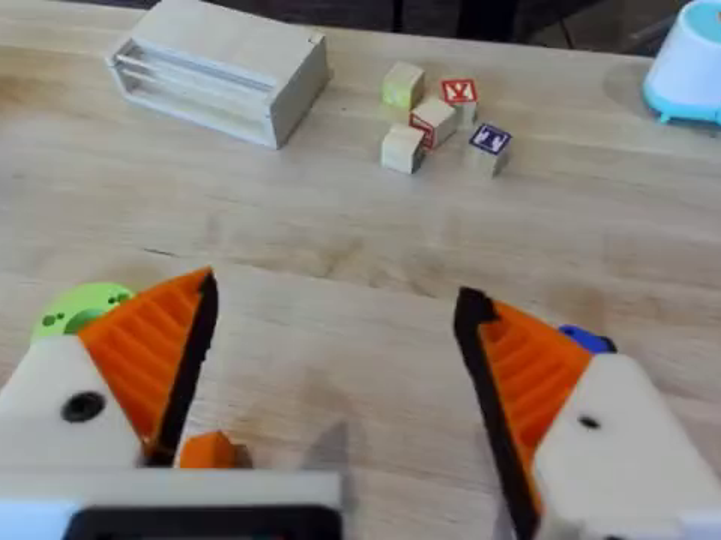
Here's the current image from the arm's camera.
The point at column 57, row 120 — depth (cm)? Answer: 54.3 centimetres.
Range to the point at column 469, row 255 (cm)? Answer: 45.7 centimetres.
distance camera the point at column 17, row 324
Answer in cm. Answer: 42.9 centimetres.
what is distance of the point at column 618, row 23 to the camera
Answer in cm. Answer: 180.2 centimetres.
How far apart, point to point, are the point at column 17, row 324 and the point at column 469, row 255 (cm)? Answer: 37.1 centimetres.
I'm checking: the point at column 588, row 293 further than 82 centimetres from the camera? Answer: No.
